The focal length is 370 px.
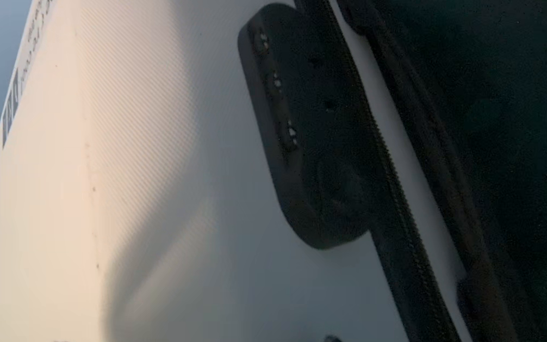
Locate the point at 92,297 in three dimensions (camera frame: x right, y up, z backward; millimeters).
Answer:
(-55, -36, -103)

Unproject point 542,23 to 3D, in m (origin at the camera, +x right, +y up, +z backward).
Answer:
(0.131, 0.071, -0.221)

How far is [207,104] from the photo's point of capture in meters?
0.110

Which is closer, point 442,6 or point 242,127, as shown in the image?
point 242,127

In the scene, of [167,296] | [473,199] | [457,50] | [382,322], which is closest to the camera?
[167,296]

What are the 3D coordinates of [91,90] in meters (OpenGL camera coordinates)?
(-0.062, 0.026, -0.114)

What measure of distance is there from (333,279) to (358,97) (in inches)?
2.57

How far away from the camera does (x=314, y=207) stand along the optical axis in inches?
4.43

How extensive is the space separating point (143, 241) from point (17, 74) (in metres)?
0.195

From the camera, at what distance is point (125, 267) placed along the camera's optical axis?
0.100 metres

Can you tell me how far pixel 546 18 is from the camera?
22.0 centimetres

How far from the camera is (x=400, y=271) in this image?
13.2 centimetres

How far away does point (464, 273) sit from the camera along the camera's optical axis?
171 mm

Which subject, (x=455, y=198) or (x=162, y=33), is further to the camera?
(x=455, y=198)

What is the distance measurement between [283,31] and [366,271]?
0.257ft

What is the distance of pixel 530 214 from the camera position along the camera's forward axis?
0.739 ft

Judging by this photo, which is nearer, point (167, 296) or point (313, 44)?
point (167, 296)

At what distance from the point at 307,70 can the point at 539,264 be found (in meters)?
0.168

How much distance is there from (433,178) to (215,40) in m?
0.111

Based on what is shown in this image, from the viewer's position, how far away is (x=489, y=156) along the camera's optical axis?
237mm

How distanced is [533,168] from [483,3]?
89 millimetres

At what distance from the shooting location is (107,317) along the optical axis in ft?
0.321

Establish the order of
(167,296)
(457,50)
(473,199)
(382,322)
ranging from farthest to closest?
(457,50)
(473,199)
(382,322)
(167,296)
